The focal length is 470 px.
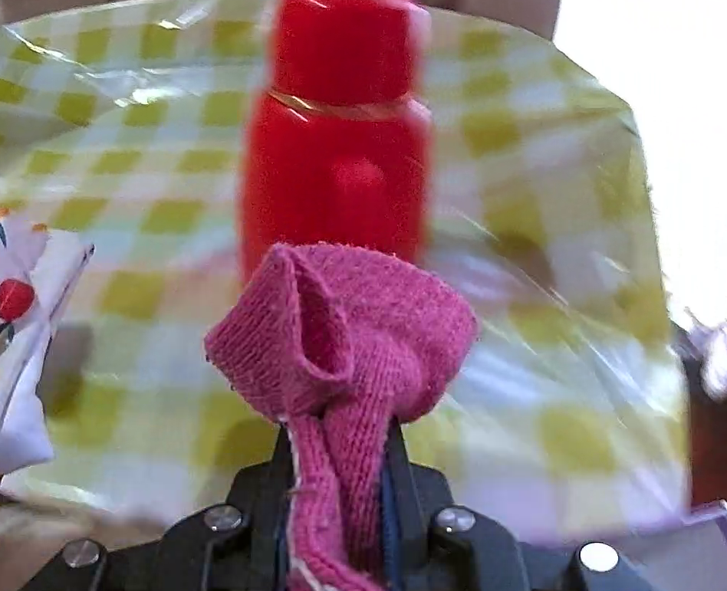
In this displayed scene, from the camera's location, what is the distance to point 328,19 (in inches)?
8.33

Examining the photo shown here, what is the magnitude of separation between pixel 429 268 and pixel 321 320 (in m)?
0.290

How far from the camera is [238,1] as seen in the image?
1.774 feet

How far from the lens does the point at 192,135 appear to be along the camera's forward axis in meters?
0.541

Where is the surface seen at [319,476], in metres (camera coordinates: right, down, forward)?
(-0.008, 0.035, 0.086)

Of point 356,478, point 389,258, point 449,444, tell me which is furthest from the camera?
point 449,444

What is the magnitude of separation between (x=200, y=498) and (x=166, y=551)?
0.202 m

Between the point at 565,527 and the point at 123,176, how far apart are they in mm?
531

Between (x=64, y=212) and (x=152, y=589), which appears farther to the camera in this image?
(x=64, y=212)

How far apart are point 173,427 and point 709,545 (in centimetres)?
40.0

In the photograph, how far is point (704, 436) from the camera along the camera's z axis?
3.389ft

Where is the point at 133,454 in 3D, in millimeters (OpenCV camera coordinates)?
(-140, 97, 253)

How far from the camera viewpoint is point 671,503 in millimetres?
256

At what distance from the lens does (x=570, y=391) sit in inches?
12.54

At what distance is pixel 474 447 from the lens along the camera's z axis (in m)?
0.285

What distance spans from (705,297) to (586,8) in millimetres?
892

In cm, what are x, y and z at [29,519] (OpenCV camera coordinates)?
(-19.7, 13.3, 20.5)

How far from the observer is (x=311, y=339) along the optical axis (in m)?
0.114

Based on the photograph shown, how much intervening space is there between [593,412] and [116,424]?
0.327 meters

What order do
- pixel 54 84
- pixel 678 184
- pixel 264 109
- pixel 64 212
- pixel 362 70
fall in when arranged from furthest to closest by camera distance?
pixel 678 184, pixel 54 84, pixel 64 212, pixel 264 109, pixel 362 70

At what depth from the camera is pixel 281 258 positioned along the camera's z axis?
13.3cm

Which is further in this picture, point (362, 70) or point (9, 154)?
point (9, 154)

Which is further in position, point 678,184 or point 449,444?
point 678,184
